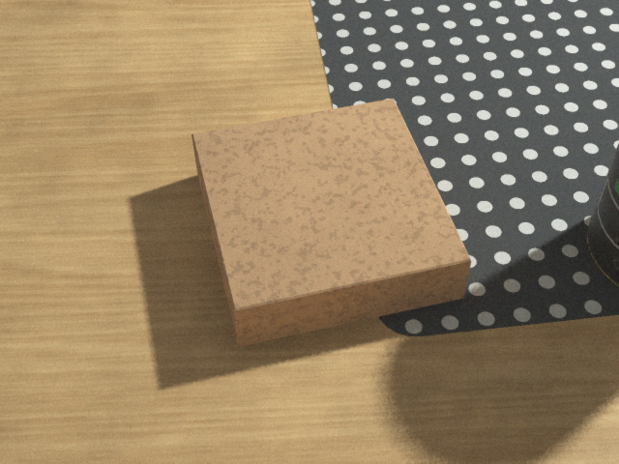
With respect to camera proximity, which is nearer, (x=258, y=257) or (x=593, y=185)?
(x=258, y=257)

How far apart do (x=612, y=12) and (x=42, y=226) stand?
0.384m

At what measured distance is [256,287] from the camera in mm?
383

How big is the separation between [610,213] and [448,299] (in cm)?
8.5

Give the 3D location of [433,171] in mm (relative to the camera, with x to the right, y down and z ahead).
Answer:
(68, -33, 470)

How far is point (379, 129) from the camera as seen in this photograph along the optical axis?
0.448 m

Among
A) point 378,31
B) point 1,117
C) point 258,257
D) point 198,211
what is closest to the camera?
point 258,257

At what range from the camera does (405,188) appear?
0.421 metres

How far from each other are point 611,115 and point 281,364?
25.1 cm

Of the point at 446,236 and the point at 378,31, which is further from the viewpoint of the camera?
the point at 378,31

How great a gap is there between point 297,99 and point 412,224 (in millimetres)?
141

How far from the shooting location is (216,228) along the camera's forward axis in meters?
0.405

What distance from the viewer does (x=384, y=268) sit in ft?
1.276

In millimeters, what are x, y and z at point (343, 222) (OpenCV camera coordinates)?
(16, -4, 407)

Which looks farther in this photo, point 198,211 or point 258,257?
point 198,211

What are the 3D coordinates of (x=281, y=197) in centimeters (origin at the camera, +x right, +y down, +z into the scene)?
(-1.3, -1.7, 41.7)

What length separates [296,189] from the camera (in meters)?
0.421

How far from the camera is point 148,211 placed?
1.489 feet

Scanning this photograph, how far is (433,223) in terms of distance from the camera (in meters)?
0.406

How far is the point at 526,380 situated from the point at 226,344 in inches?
5.41

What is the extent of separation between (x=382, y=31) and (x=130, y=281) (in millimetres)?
241

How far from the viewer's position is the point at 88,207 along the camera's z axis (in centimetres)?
45.6

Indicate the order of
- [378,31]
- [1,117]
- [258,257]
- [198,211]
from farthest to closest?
[378,31] > [1,117] > [198,211] > [258,257]
